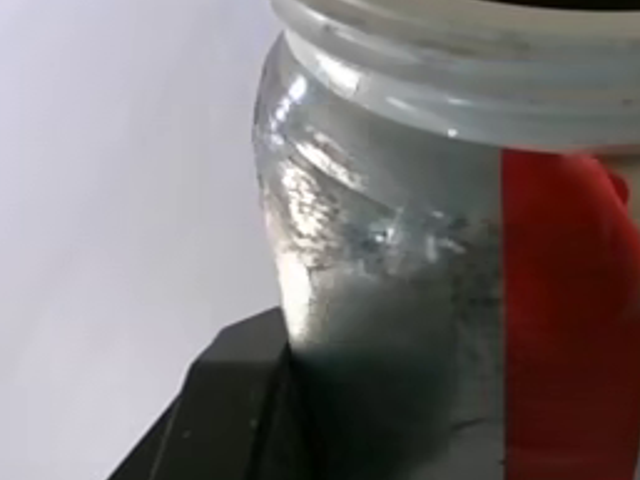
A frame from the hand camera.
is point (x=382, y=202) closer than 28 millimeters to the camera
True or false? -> false
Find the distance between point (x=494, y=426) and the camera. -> 69 millimeters
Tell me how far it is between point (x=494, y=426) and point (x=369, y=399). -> 10 millimeters
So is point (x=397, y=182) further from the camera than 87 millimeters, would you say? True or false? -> false
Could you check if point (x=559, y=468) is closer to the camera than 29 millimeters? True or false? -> false
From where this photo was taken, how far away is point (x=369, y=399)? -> 73 millimeters
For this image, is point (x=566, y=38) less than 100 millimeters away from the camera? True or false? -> true
